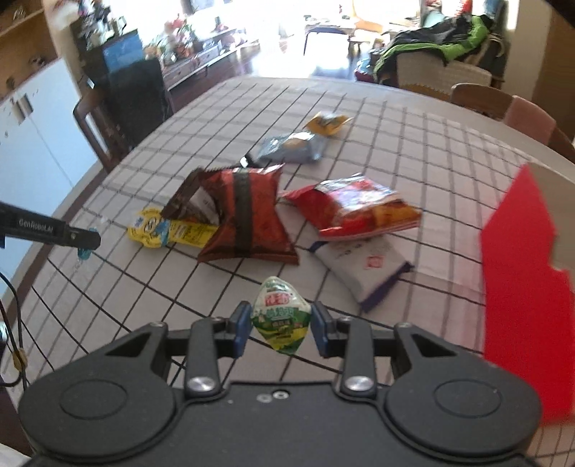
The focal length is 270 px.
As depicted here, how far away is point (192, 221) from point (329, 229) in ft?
0.456

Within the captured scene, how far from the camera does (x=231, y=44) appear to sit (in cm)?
277.1

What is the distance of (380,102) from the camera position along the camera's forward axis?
41.7 cm

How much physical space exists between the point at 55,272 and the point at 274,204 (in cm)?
30.1

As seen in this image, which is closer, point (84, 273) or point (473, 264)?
point (473, 264)

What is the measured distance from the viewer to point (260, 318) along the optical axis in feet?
0.435

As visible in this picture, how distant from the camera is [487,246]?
0.215 meters

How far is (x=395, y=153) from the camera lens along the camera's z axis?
32.4 centimetres

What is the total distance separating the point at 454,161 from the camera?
313 millimetres

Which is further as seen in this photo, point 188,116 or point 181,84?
point 181,84

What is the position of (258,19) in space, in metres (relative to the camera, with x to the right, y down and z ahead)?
(-0.363, -3.518, 3.034)

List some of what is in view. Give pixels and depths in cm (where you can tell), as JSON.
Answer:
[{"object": "small yellow packet", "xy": [327, 121], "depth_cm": 34.0}, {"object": "red box", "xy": [520, 287]}, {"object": "small green-and-white snack packet", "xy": [281, 316], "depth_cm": 13.1}, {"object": "brown chip bag", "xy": [244, 215], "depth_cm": 21.3}, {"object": "blue-grey wrapper", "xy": [291, 147], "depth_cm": 31.6}, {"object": "red chip bag", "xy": [352, 208], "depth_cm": 20.9}]

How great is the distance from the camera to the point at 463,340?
0.594ft

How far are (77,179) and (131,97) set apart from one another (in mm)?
1128

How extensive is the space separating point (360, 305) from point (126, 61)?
2364 mm

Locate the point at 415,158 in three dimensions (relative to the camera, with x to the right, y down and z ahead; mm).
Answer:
(180, -117, 316)

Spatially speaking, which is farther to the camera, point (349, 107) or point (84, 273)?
point (349, 107)

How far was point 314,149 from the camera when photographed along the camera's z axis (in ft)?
1.020
